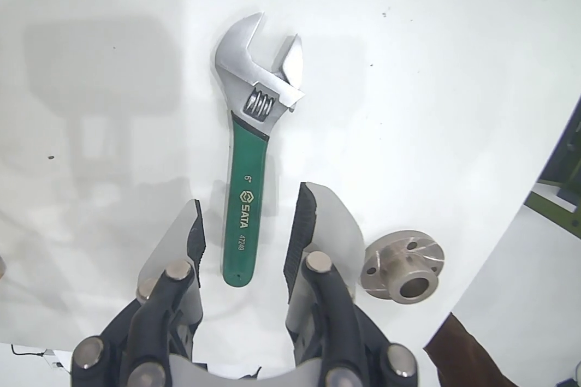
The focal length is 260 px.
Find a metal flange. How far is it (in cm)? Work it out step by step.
Pixel: (403, 265)
Edges: (394, 300), (411, 230)
Apparent span = √((411 - 394)² + (300 - 230)²) = 72 px
True span ≈ 4.6 cm
Depth = focal length · true span / apparent span = 260 · 4.6 / 72 = 16.6 cm
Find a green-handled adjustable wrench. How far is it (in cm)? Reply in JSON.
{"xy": [257, 95], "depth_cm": 12.0}
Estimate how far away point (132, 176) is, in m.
0.15
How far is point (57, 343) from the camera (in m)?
0.23
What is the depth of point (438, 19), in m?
0.11
